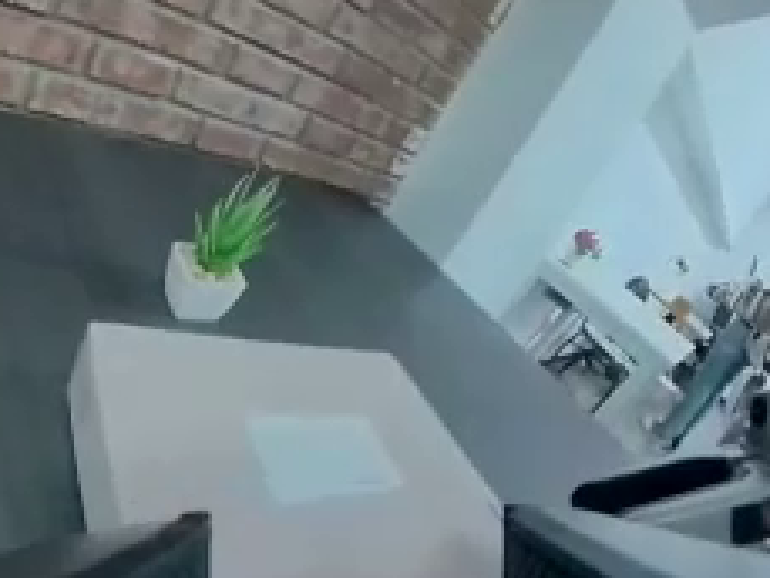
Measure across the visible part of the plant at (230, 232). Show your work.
Real size ≈ 8.3 cm
Endpoints: (195, 260), (277, 195)
Size in the image = √((277 - 195)² + (260 - 195)²) = 105 px
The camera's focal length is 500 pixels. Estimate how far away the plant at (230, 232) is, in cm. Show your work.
Distance = focal length × real size / size in the image = 500 × 8.3 / 105 = 39.5 cm
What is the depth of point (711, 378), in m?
2.853
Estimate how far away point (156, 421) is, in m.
0.233
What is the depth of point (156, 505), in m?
0.196
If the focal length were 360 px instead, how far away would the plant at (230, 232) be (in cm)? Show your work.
Distance = focal length × real size / size in the image = 360 × 8.3 / 105 = 28.5 cm
